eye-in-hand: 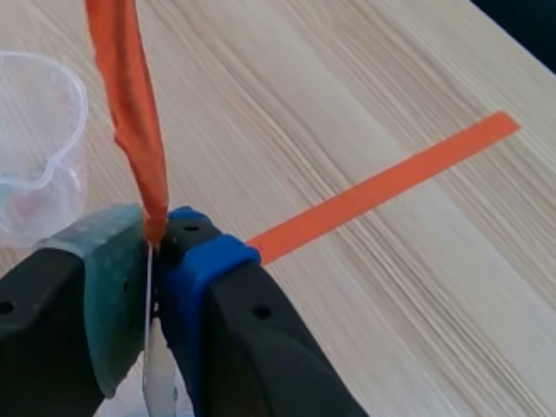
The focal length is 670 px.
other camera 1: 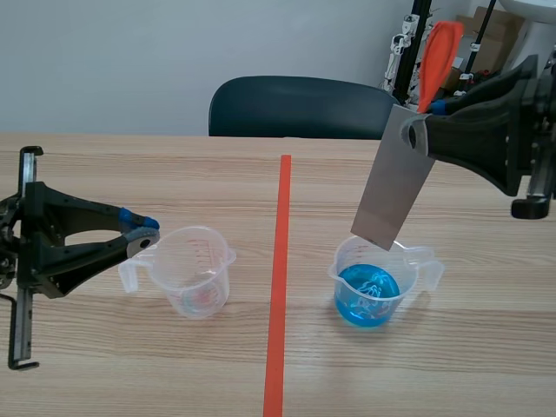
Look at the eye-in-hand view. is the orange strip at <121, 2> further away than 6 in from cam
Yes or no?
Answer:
No.
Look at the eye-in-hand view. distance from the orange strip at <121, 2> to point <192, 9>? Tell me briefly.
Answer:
Around 18.0 in, point to point.
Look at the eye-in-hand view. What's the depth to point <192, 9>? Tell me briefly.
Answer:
Depth: 20.6 in.
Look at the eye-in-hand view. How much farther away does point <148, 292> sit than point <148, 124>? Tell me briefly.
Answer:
Looks like 0.9 in.
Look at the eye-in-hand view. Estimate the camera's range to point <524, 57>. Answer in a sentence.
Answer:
It's roughly 21.2 in from the lens.
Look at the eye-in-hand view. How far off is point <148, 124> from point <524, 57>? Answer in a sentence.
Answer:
It comes to 19.6 in.
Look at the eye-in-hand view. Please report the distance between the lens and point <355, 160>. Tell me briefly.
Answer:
Maybe 18.3 in.
